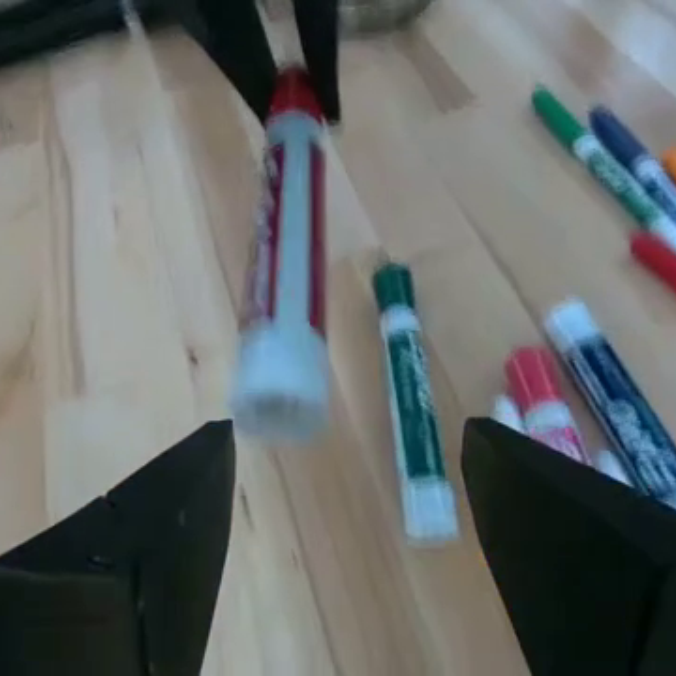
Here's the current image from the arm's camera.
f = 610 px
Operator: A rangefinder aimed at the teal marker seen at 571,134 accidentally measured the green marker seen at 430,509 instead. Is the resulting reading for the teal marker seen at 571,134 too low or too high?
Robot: too low
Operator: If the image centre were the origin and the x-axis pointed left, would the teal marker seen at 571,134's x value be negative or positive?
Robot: negative
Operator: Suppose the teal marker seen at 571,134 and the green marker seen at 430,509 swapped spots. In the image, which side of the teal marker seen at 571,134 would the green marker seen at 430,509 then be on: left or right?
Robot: right
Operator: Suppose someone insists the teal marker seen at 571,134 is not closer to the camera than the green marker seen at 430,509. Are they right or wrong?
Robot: right
